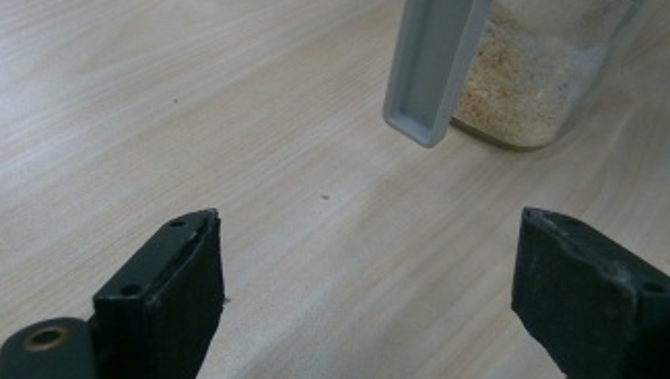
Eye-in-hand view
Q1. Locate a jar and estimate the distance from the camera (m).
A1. (543,66), 0.147 m

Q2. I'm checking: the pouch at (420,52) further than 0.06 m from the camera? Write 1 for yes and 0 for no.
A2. I don't see any pouch in this image.

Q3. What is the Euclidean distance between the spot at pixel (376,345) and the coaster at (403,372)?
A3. I don't see any coaster in this image.

